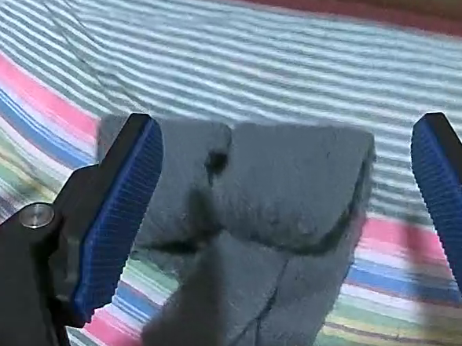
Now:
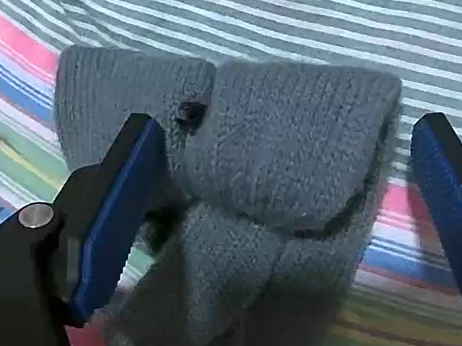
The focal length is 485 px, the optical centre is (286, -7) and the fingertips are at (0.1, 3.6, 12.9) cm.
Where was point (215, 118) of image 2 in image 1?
[233, 164]
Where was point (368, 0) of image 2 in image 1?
[348, 75]
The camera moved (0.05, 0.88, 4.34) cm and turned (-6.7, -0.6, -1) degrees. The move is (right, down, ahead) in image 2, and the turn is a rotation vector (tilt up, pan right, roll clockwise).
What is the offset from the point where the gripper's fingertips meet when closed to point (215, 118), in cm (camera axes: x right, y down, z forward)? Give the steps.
In image 1: (233, 164)
Lens distortion: small
Without the rotation = (233, 164) rotated by (6.7, 0.6, 1) degrees = (237, 101)
Parallax in x = 237 - 215 = 22 px
Pixels from centre = 237 - 286 = -49 px
Depth = (focal length * move right - pixels from centre * move ahead) / parallax = (485 * 0.05 - (-49) * 4.34) / 22 = (24.25 - (-212.66)) / 22 = 236.91 / 22 = 10.8 cm
Right of the camera = (x - centre x) * depth / focal length = (215 - 286) * 10.8 / 485 = -1.6 cm
Down from the camera = (y - centre y) * depth / focal length = (118 - (-7)) * 10.8 / 485 = 2.8 cm
From the fingertips = (right, down, depth) - fingertips = (-1.6, 2.8, 10.8) - (0.1, 3.6, 12.9) = (-1.7, -0.8, -2.1) cm
Between the fingers? maybe
